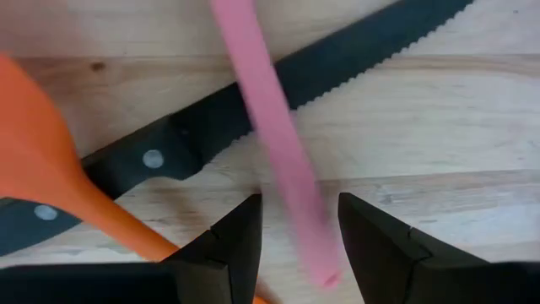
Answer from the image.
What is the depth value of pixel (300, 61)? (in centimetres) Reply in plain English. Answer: I'd estimate 7.7 cm.
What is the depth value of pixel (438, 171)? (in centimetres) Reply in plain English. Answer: I'd estimate 10.9 cm.
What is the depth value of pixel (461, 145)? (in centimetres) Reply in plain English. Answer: I'd estimate 10.4 cm.
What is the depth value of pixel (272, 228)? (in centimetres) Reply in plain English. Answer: I'd estimate 11.6 cm.
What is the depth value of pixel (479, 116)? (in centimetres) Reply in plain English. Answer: I'd estimate 9.8 cm.
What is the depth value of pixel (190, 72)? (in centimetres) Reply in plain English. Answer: I'd estimate 8.0 cm.
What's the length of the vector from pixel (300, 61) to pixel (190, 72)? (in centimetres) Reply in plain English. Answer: Looks like 3.2 cm.
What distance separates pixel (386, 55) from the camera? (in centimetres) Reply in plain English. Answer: 8.1 cm, roughly.
